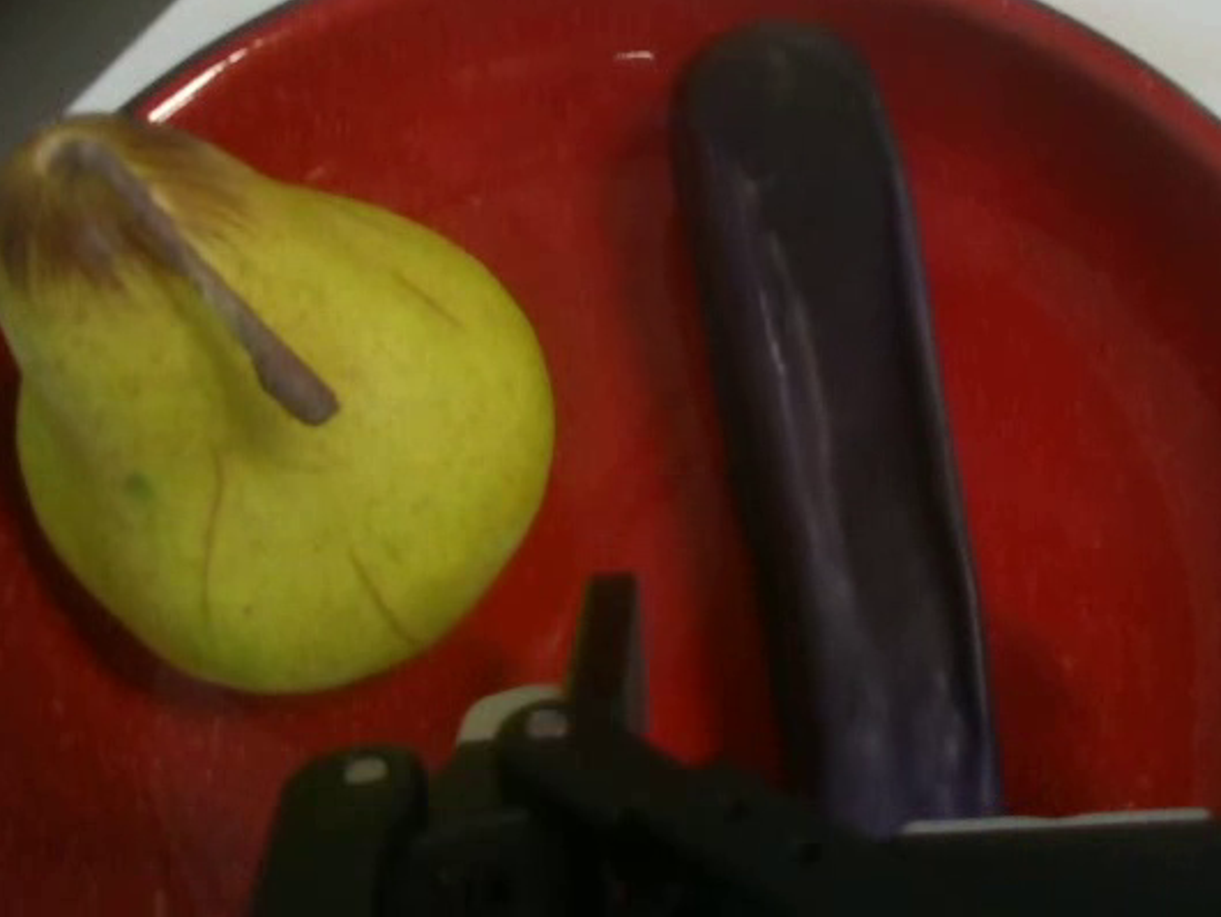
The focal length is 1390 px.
How far does the camera sit from the purple eggplant, in inches?
8.4 in
Can I get the width of the yellow-green pear, in inches?
2.9 in
What's the distance from my viewpoint to the yellow-green pear, in inches?
6.9 in
how far is the yellow-green pear at pixel x=261, y=434 from the purple eggplant at pixel x=839, y=480 in real life
Use inches.
3.4 in
